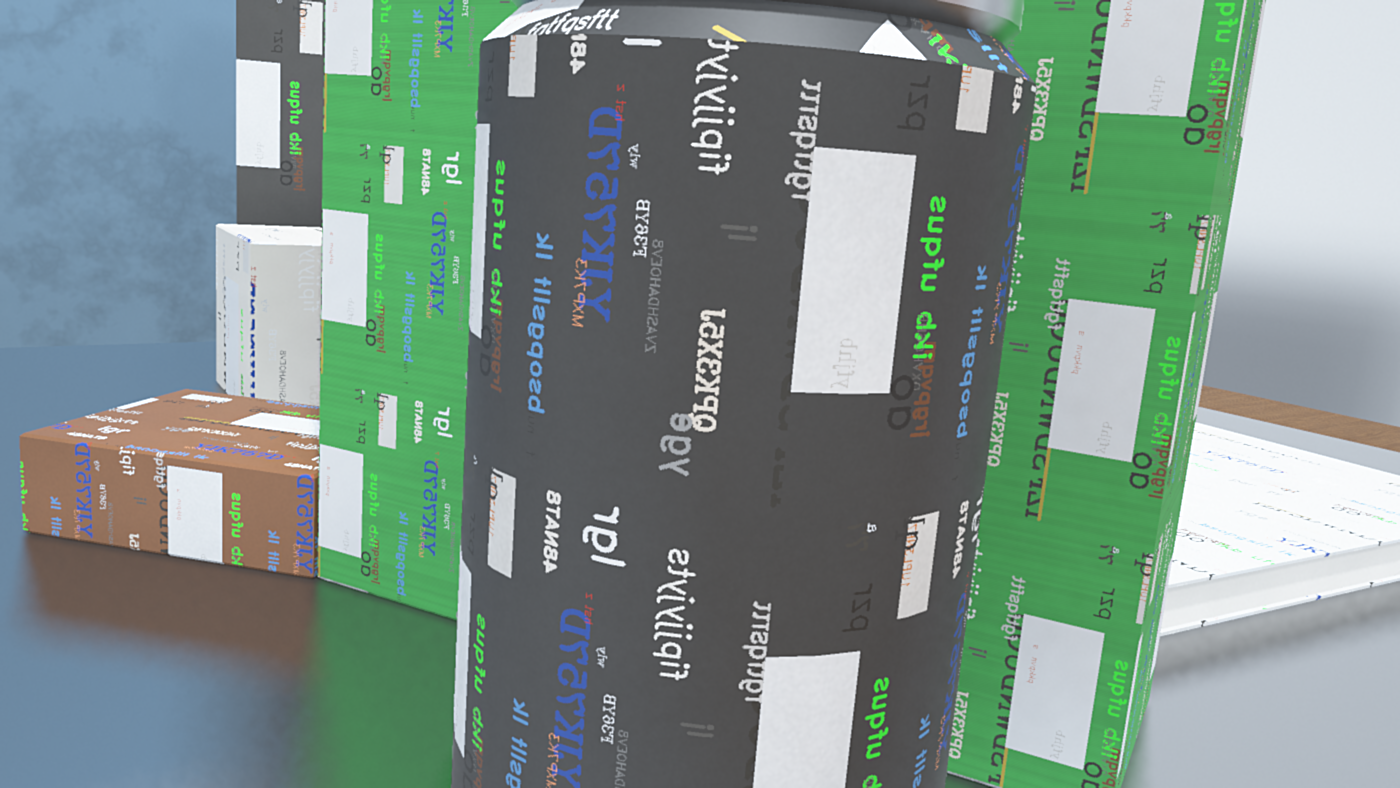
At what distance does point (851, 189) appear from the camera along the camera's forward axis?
0.422 feet

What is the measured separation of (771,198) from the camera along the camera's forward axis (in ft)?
0.418

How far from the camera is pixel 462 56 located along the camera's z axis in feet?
0.827

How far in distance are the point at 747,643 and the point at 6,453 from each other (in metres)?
0.338

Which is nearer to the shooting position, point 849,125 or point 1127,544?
point 849,125

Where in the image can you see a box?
(182,480)

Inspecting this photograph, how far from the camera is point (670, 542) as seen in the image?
0.446ft

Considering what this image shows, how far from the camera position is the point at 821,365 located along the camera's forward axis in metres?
0.132

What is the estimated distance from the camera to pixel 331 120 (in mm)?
272

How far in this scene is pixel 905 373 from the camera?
0.137 meters

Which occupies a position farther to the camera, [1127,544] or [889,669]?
[1127,544]

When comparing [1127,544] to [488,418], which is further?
[1127,544]

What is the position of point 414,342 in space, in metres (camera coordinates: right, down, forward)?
(-0.067, -0.012, 0.270)

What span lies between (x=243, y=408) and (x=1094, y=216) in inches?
10.26

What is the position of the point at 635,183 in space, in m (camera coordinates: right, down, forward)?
(-0.007, -0.024, 0.130)

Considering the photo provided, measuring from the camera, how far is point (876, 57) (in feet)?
0.414

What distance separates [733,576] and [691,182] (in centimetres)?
4.6

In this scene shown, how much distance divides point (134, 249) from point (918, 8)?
730mm
